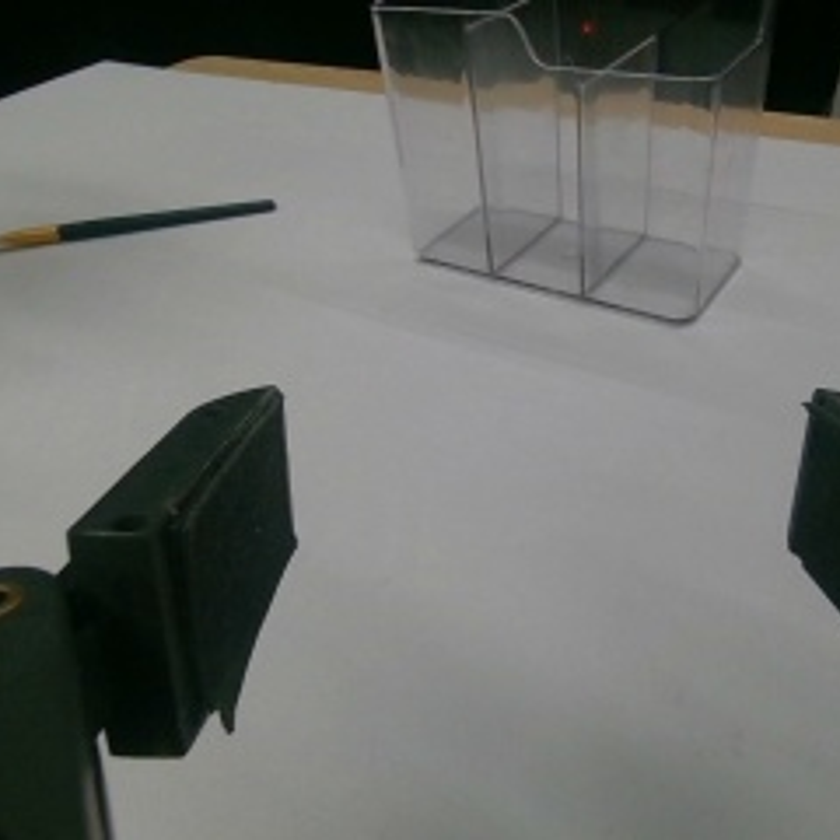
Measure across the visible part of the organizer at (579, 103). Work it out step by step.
Real span ≈ 12.9 cm
Opposite edges: (400, 161), (750, 161)
Apparent span = 750 - 400 = 350 px
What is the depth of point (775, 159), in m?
0.377
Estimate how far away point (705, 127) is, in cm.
22.3
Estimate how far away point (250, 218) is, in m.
0.379
